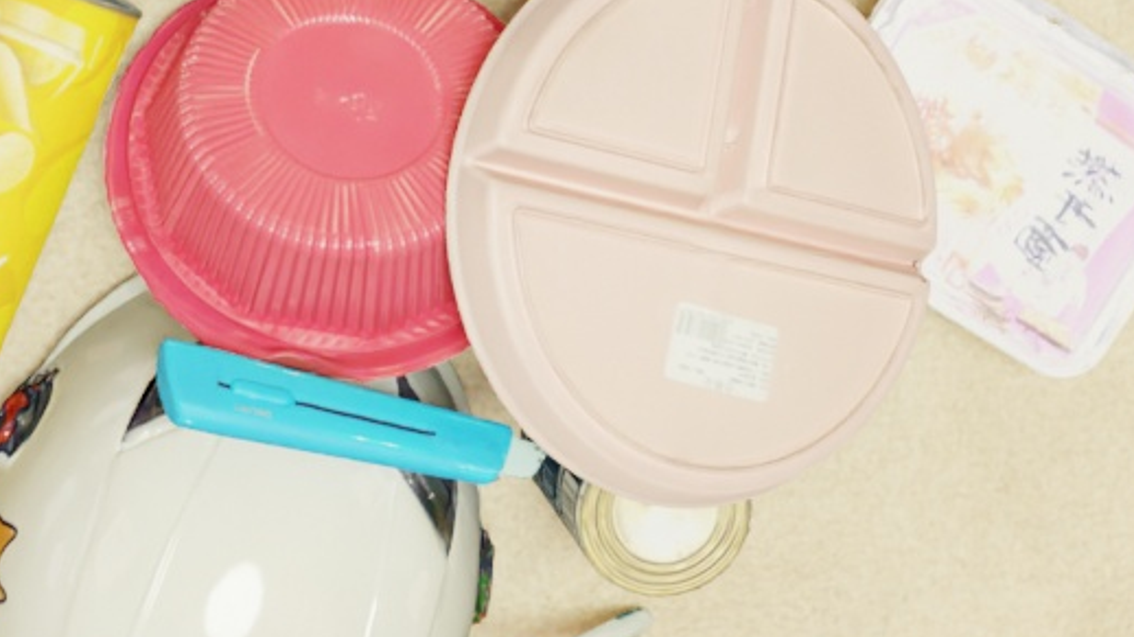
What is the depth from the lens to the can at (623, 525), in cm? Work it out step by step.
Opposite edges: (531, 477), (750, 527)
True size across the line of sight ≈ 9.6 cm
Size in pixels = √((750 - 531)² + (527 - 477)²) = 225 px
Focal length ≈ 2010 px
Distance = focal length · true size / size in pixels = 2010 · 9.6 / 225 = 85.8 cm
